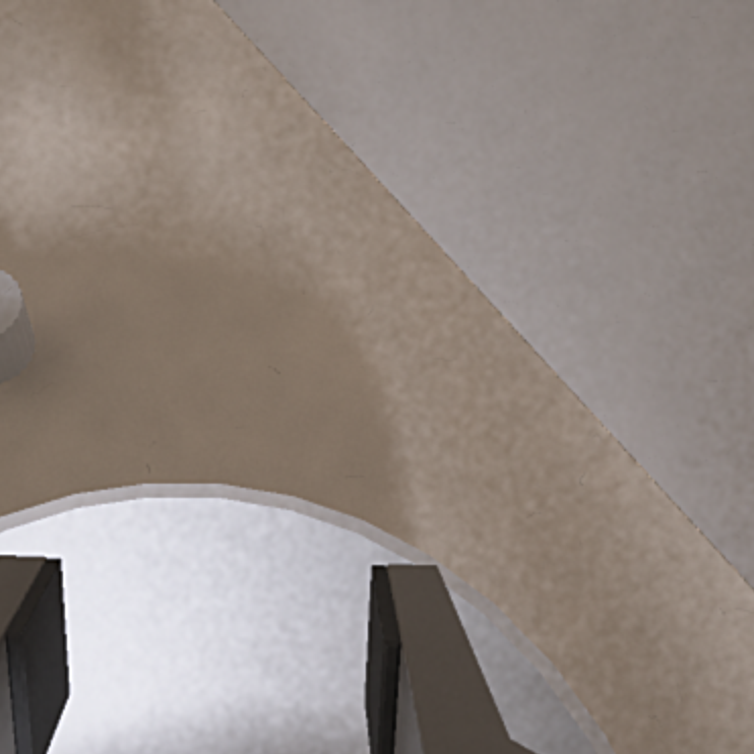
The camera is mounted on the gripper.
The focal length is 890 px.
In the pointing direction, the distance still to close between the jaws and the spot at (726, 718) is 7.6 centimeters.
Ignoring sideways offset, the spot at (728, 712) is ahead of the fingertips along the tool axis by 7.7 centimeters.
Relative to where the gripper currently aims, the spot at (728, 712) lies 11.7 centimeters right and 7.0 centimeters down.
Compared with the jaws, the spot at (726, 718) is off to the right.
